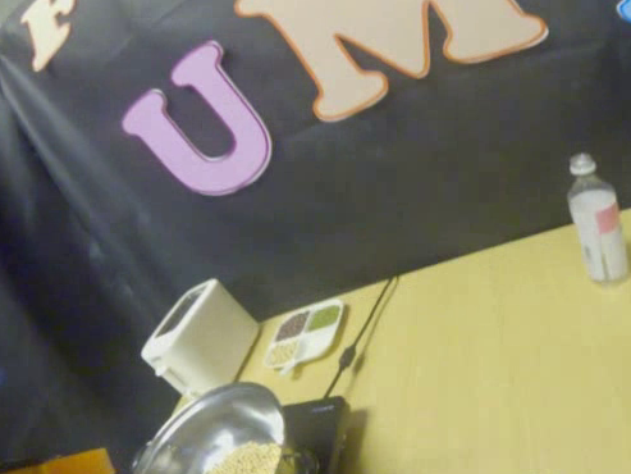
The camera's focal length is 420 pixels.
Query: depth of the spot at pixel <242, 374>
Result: 75.7 cm.
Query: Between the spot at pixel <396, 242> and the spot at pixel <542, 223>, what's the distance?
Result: 25.7 cm.
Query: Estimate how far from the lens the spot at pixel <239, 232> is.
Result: 77.0 cm.
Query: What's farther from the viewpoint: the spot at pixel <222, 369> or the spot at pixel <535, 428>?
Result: The spot at pixel <222, 369>.
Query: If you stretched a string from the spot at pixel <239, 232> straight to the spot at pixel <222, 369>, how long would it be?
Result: 29.6 cm.
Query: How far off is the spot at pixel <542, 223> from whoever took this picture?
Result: 61.7 cm.
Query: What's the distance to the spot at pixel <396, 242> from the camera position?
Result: 70.9 cm.
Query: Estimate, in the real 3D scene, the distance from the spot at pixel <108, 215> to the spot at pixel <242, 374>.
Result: 47.7 cm.
